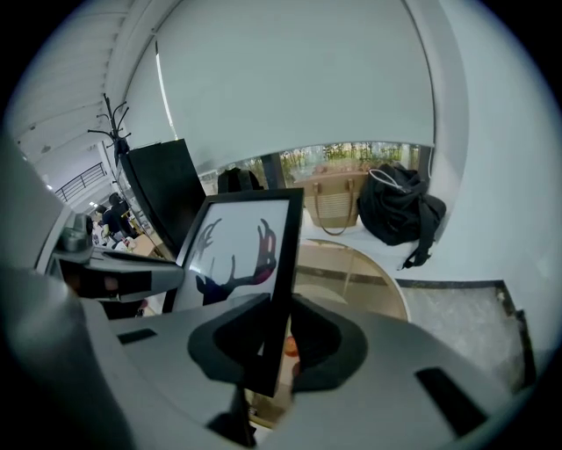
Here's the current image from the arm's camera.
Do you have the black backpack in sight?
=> yes
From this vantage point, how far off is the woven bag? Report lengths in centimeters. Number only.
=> 60.0
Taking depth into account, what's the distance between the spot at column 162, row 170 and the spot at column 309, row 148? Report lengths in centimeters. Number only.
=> 78.2
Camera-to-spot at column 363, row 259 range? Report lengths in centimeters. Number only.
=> 42.1
